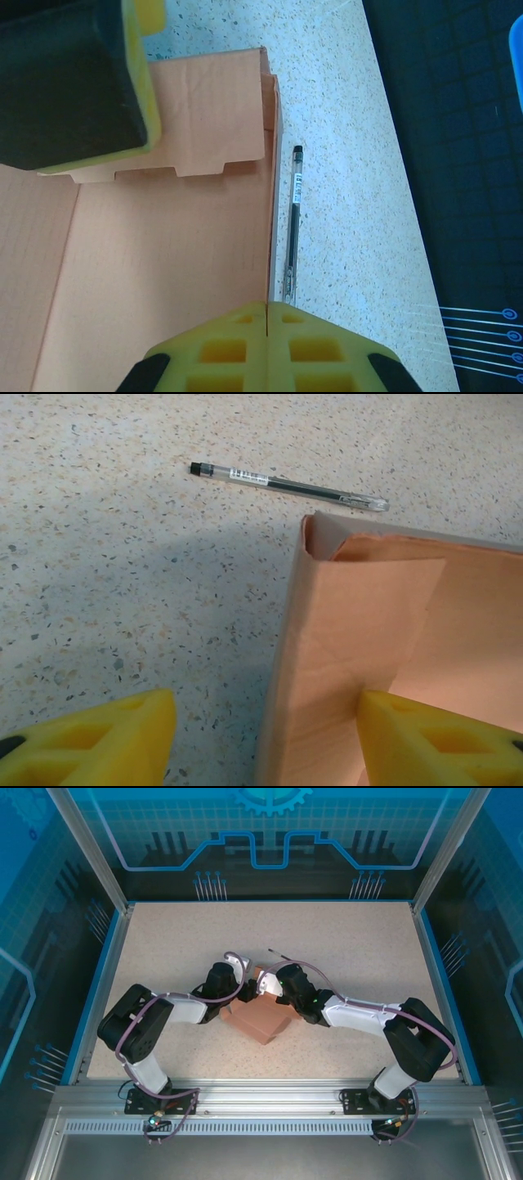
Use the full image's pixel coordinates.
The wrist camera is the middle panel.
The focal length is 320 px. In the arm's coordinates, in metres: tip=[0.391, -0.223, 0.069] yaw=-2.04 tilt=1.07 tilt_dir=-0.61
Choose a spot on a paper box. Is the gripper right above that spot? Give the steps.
Paper box: pixel (361, 624)
Spot straight below the gripper: (265, 706)
Gap right in the picture ~ 0.016 m
Gap up in the picture ~ 0.013 m
Picture right, in the arm's axes = (cos(yaw), sin(yaw)) = (cos(-2.04), sin(-2.04)) = (-0.452, -0.892)
Picture up, in the arm's axes = (-sin(yaw), cos(yaw)) = (0.892, -0.452)
Move = gap right * picture right + gap up * picture up = 0.016 * (-0.452, -0.892) + 0.013 * (0.892, -0.452) = (0.004, -0.020) m
Target = tip + move = (0.391, -0.223) + (0.004, -0.020) = (0.395, -0.243) m
Distance to move = sqrt(0.004**2 + (-0.020)**2) = 0.02040 m
Lined up (within 0.02 m)? 0.02040 >= 0.02, so no
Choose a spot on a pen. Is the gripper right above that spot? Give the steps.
Pen: pixel (286, 485)
Spot straight below the gripper: (265, 706)
Gap right in the picture ~ 0.025 m
Gap up in the picture ~ 0.161 m
Picture right, in the arm's axes = (cos(yaw), sin(yaw)) = (cos(-2.04), sin(-2.04)) = (-0.452, -0.892)
Picture up, in the arm's axes = (-sin(yaw), cos(yaw)) = (0.892, -0.452)
Move = gap right * picture right + gap up * picture up = 0.025 * (-0.452, -0.892) + 0.161 * (0.892, -0.452) = (0.132, -0.095) m
Target = tip + move = (0.391, -0.223) + (0.132, -0.095) = (0.523, -0.318) m
Distance to move = sqrt(0.132**2 + (-0.095)**2) = 0.163 m
Lined up (within 0.02 m)? 0.163 >= 0.02, so no
